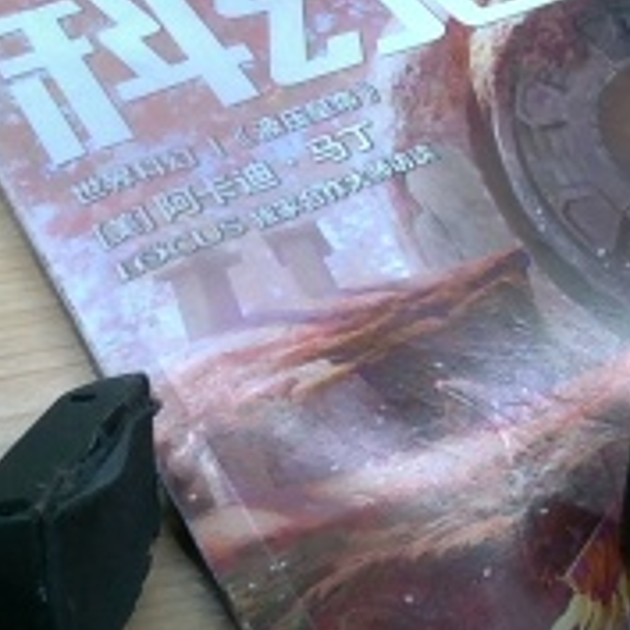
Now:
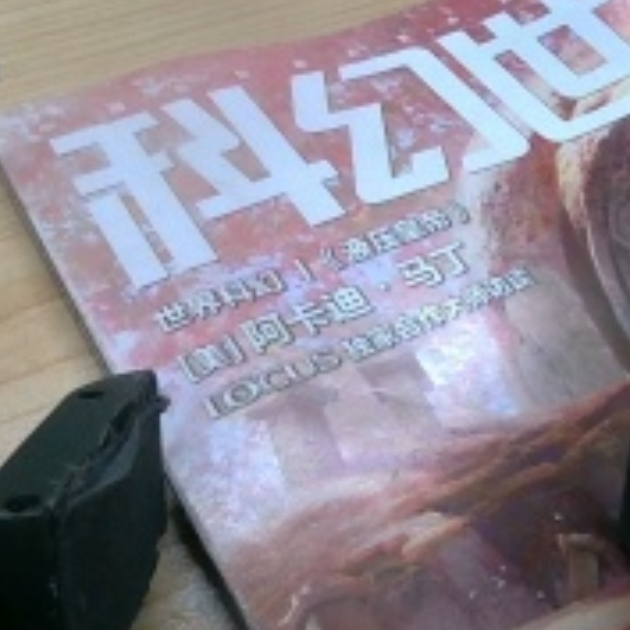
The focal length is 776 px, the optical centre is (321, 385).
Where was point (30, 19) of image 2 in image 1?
out of view
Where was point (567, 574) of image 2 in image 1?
moved
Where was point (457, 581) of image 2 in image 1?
moved
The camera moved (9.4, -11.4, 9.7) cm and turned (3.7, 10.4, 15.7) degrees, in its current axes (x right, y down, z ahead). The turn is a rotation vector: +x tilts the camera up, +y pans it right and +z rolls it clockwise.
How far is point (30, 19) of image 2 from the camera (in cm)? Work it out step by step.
Same point in image 1: out of view, so can't triangulate
Estimated depth ≈ 17.2 cm
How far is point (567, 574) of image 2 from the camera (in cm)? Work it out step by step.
Same point in image 1: it moved, so can't triangulate
Estimated depth ≈ 8.9 cm
